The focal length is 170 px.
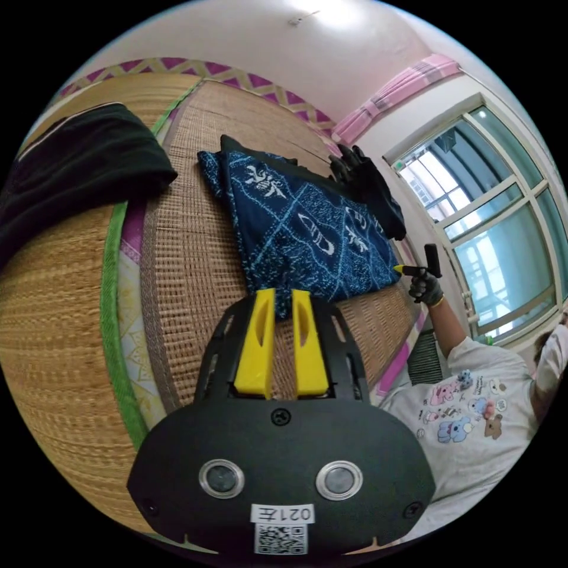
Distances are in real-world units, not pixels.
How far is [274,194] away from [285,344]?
0.193 meters

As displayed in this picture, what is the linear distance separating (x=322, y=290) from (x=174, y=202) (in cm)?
20.1

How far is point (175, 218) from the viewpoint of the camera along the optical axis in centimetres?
14.0

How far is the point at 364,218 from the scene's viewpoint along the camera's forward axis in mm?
400

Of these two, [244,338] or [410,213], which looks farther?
[410,213]

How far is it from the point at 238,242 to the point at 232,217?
2.9 centimetres

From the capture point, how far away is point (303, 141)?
21.08 inches

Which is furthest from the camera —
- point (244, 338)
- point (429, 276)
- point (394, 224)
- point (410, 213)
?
point (410, 213)

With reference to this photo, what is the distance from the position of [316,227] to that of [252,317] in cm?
19.7

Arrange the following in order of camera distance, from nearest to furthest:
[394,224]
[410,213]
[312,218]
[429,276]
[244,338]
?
[244,338] → [312,218] → [429,276] → [394,224] → [410,213]

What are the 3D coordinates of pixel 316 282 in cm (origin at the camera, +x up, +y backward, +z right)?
(0.8, -19.8, 3.6)

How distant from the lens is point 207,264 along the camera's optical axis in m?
0.148

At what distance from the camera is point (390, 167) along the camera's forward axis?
37.46 inches

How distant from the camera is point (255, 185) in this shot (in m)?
0.190

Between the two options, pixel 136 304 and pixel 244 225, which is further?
pixel 244 225

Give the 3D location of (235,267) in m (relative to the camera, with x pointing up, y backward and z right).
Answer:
(0.022, -0.165, -0.052)

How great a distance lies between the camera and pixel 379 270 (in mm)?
343

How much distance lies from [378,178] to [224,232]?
19.08 inches

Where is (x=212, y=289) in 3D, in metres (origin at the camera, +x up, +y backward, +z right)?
(0.000, -0.143, -0.067)

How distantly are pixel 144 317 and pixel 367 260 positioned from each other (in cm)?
35.7

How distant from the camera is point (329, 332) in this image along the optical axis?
0.279 feet

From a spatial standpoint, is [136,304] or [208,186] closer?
[136,304]

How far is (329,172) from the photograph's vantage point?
49.5 centimetres
